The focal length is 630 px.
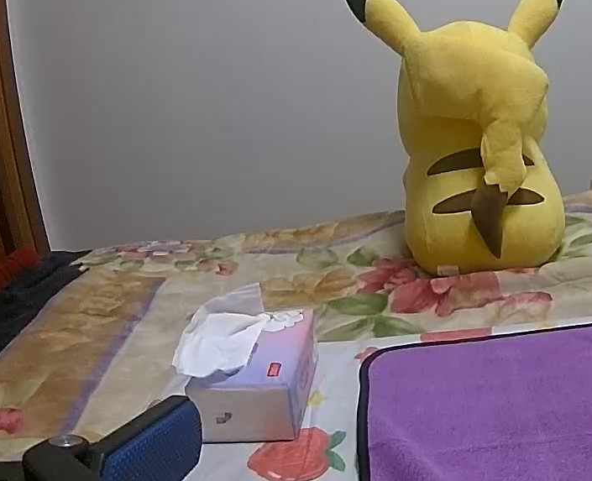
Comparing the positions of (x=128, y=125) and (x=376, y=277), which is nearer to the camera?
(x=376, y=277)

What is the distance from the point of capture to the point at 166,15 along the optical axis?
1.776 metres

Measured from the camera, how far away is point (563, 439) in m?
0.417

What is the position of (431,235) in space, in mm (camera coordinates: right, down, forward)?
(182, -7, 831)

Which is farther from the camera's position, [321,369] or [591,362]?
[321,369]

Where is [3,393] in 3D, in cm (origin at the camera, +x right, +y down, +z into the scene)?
(-33.1, 16.3, 62.9)

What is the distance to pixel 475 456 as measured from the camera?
424mm

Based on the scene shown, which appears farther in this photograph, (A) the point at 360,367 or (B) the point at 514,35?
(B) the point at 514,35

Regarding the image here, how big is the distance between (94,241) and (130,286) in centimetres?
116.8

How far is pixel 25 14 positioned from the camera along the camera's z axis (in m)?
1.827

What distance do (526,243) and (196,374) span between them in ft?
1.648

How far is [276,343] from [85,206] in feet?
5.284

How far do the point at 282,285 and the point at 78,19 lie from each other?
1.352 metres

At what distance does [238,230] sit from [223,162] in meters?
0.215

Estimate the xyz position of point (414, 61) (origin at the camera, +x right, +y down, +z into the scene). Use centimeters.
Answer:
(15.1, -23.7, 79.2)

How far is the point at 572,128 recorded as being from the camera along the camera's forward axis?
1722 millimetres

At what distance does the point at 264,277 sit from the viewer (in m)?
0.972

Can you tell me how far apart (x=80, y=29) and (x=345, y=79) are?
859mm

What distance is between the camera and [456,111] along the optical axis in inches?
30.84

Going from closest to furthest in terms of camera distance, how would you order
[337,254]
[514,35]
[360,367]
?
[360,367]
[514,35]
[337,254]

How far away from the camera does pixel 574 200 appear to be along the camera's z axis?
3.402 feet

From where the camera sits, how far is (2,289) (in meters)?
0.884

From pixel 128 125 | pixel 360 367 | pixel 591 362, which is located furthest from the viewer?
pixel 128 125
